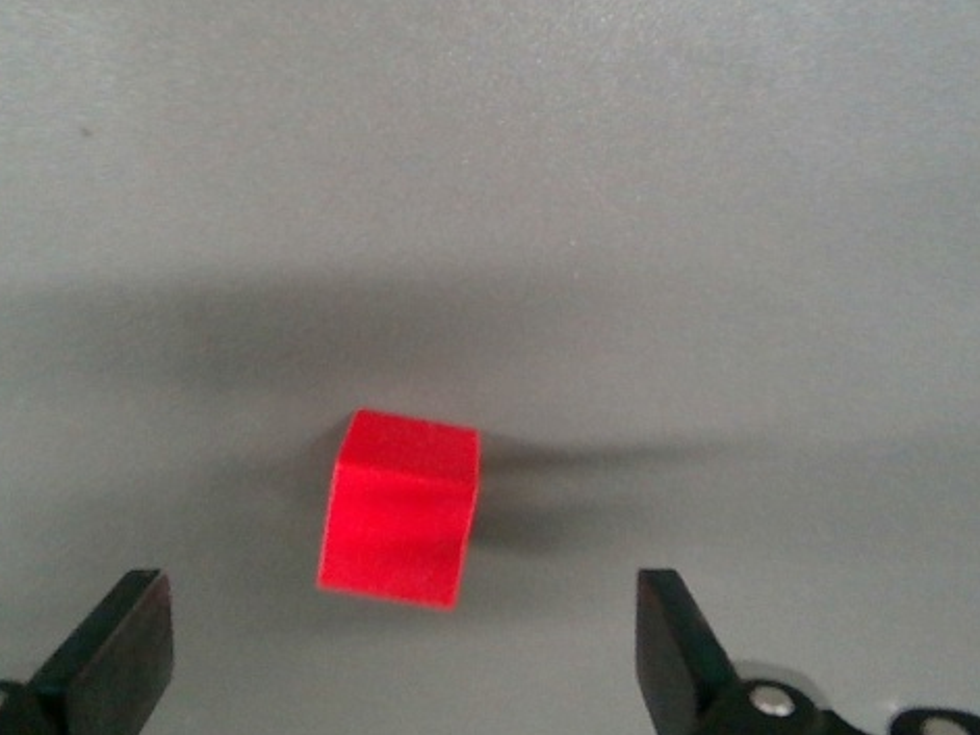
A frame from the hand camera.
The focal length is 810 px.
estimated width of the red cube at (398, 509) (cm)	3.5
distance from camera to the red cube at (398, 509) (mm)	195
